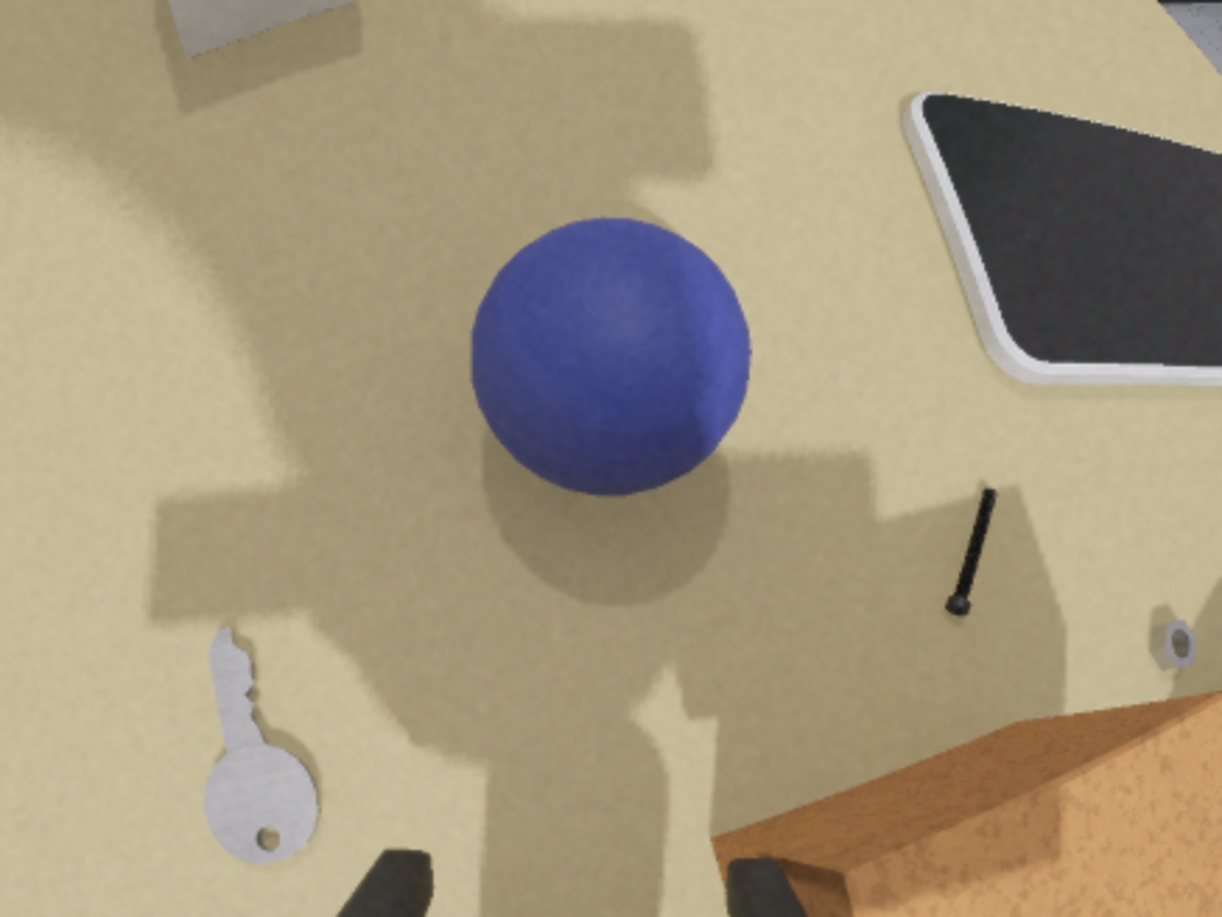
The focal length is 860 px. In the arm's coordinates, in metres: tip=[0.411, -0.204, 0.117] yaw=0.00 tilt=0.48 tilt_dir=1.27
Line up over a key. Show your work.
Key: at (253, 770)
Spot straight below the gripper: (558, 856)
Offset right in the picture: about -0.048 m
Offset up in the picture: about 0.012 m
Picture right, in the arm's axes = (cos(yaw), sin(yaw)) = (cos(0.00), sin(0.00)) = (1.000, 0.000)
Picture up, in the arm's axes = (-sin(yaw), cos(yaw)) = (0.000, 1.000)
Move = offset right * picture right + offset up * picture up = -0.048 * (1.000, 0.000) + 0.012 * (0.000, 1.000) = (-0.048, 0.012) m
Goal = tip + move = (0.411, -0.204) + (-0.048, 0.012) = (0.363, -0.192) m
Distance to move = sqrt((-0.048)^2 + 0.012^2) = 0.049 m
Lined up already (within 0.02 m)? 0.049 >= 0.02, so no
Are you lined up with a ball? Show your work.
Ball: at (611, 356)
Spot straight below the gripper: (558, 856)
Offset right in the picture: about 0.002 m
Offset up in the picture: about 0.066 m
Picture right, in the arm's axes = (cos(yaw), sin(yaw)) = (cos(0.00), sin(0.00)) = (1.000, 0.000)
Picture up, in the arm's axes = (-sin(yaw), cos(yaw)) = (0.000, 1.000)
Move = offset right * picture right + offset up * picture up = 0.002 * (1.000, 0.000) + 0.066 * (0.000, 1.000) = (0.002, 0.066) m
Goal = tip + move = (0.411, -0.204) + (0.002, 0.066) = (0.413, -0.138) m
Distance to move = sqrt(0.002^2 + 0.066^2) = 0.066 m
Lined up (within 0.02 m)? 0.066 >= 0.02, so no
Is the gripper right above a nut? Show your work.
Nut: at (1181, 644)
Spot straight below the gripper: (558, 856)
Offset right in the picture: about 0.132 m
Offset up in the picture: about 0.037 m
Picture right, in the arm's axes = (cos(yaw), sin(yaw)) = (cos(0.00), sin(0.00)) = (1.000, 0.000)
Picture up, in the arm's axes = (-sin(yaw), cos(yaw)) = (0.000, 1.000)
Move = offset right * picture right + offset up * picture up = 0.132 * (1.000, 0.000) + 0.037 * (0.000, 1.000) = (0.132, 0.037) m
Goal = tip + move = (0.411, -0.204) + (0.132, 0.037) = (0.543, -0.167) m
Distance to move = sqrt(0.132^2 + 0.037^2) = 0.137 m
Lined up (within 0.02 m)? 0.137 >= 0.02, so no
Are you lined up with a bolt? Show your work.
Bolt: at (971, 554)
Spot straight below the gripper: (558, 856)
Offset right in the picture: about 0.076 m
Offset up in the picture: about 0.053 m
Picture right, in the arm's axes = (cos(yaw), sin(yaw)) = (cos(0.00), sin(0.00)) = (1.000, 0.000)
Picture up, in the arm's axes = (-sin(yaw), cos(yaw)) = (0.000, 1.000)
Move = offset right * picture right + offset up * picture up = 0.076 * (1.000, 0.000) + 0.053 * (0.000, 1.000) = (0.076, 0.053) m
Goal = tip + move = (0.411, -0.204) + (0.076, 0.053) = (0.487, -0.151) m
Distance to move = sqrt(0.076^2 + 0.053^2) = 0.093 m
Lined up (within 0.02 m)? 0.093 >= 0.02, so no
